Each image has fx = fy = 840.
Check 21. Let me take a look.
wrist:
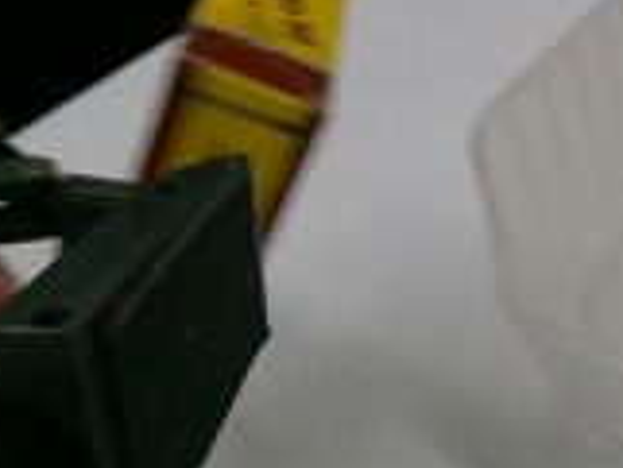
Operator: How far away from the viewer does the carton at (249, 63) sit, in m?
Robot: 0.131 m
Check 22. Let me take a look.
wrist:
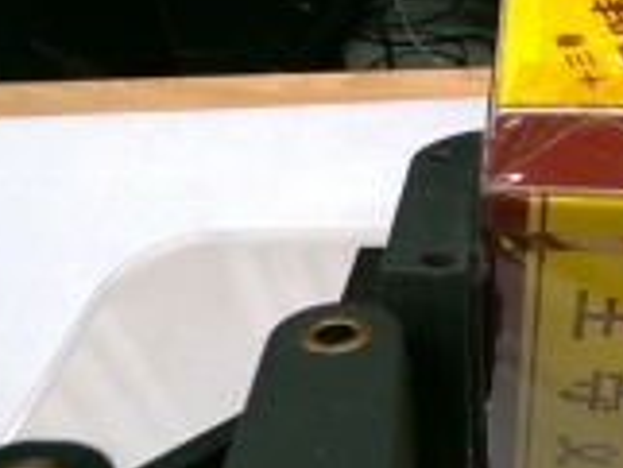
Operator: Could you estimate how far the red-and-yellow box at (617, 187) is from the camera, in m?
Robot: 0.074 m
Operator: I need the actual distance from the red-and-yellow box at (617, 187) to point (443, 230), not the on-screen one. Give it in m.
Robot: 0.018 m
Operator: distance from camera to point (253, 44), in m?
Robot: 1.572 m
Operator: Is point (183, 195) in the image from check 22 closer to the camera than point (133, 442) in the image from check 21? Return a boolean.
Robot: False
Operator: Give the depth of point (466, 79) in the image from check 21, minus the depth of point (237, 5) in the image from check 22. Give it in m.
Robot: -1.127 m
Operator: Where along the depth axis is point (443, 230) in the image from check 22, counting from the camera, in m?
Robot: 0.083 m
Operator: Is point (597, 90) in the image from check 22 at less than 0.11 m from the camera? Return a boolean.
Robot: True
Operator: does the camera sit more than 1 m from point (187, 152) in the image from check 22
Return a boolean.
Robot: False
